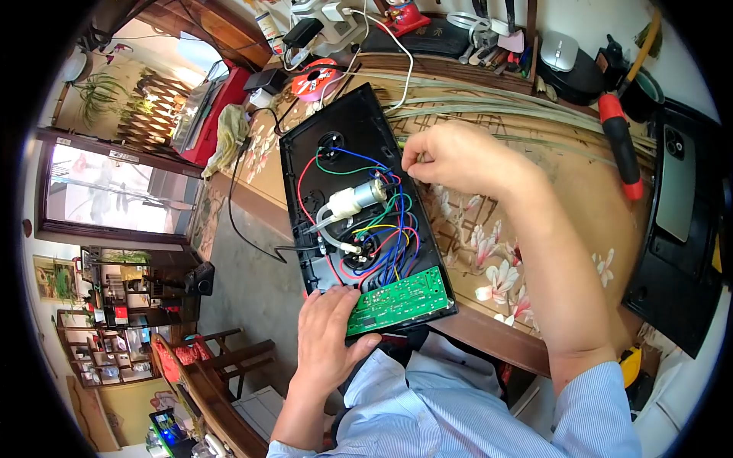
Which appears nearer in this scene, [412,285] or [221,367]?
[412,285]

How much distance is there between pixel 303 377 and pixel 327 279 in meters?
0.14

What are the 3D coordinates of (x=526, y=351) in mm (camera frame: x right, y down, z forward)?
(191, 155, 236)

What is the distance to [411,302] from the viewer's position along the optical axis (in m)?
0.25

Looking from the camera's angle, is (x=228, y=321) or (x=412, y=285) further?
(x=228, y=321)

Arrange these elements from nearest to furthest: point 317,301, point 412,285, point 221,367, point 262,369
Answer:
point 412,285
point 317,301
point 221,367
point 262,369

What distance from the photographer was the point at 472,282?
0.903 ft

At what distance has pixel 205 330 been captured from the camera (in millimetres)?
1798

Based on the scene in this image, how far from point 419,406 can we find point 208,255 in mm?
2230

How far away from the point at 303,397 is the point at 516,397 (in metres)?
0.96

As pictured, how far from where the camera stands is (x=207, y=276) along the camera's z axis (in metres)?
1.66

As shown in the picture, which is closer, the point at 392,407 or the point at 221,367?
the point at 392,407

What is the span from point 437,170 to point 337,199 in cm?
13.1

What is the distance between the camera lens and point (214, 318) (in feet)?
5.52

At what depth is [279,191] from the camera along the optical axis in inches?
16.37

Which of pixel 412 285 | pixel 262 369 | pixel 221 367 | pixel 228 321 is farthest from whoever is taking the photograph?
pixel 228 321

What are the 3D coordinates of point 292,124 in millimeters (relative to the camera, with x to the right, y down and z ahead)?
(-181, -225, 419)

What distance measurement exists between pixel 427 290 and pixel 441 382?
25.0cm

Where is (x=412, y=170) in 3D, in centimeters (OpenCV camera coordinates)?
(3.7, -7.3, 26.4)

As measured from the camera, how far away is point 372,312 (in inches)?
10.40

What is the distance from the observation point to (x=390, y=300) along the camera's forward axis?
0.26 metres

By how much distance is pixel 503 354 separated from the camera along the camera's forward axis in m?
0.25

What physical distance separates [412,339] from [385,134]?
44.0 centimetres
